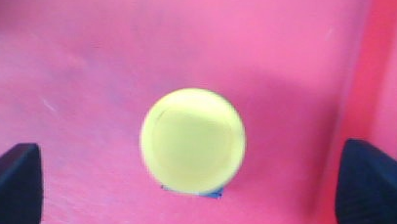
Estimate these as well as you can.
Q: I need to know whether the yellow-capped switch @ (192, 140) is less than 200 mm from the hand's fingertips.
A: yep
